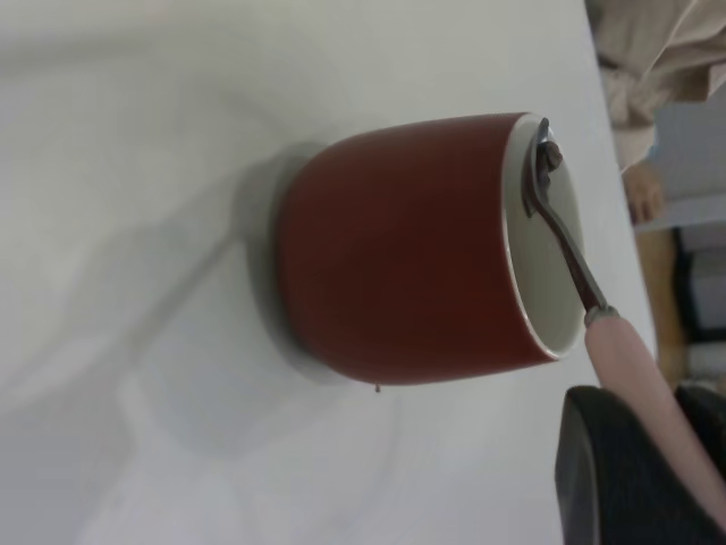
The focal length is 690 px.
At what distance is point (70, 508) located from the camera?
0.175 meters

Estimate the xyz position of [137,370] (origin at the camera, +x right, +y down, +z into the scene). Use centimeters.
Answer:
(-6.5, 2.5, 19.5)

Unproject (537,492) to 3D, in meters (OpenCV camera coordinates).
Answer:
(0.102, 0.129, 0.427)

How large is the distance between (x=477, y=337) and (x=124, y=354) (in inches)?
3.91

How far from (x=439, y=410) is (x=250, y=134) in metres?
0.165

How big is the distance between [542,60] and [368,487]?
1.254 ft

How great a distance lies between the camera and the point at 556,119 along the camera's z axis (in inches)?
21.64

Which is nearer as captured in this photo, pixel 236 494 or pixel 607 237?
pixel 236 494

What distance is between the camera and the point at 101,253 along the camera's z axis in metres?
0.189

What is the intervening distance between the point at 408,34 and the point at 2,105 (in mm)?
231

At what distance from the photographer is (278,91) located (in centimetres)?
26.0

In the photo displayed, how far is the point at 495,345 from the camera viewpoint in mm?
204

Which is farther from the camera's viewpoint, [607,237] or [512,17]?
[607,237]

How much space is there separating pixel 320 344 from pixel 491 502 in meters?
0.189

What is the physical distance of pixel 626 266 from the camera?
688 millimetres

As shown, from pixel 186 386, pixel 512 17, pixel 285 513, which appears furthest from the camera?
pixel 512 17

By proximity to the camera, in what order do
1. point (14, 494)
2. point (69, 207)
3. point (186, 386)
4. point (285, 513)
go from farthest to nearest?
1. point (285, 513)
2. point (186, 386)
3. point (69, 207)
4. point (14, 494)

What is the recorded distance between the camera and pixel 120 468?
0.187 metres

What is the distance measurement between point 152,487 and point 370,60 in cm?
21.1

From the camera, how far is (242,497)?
0.223m

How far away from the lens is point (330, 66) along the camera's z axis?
29.2 centimetres

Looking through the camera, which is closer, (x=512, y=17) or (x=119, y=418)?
(x=119, y=418)

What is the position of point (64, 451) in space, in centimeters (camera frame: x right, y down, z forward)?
(-7.6, 4.3, 17.5)
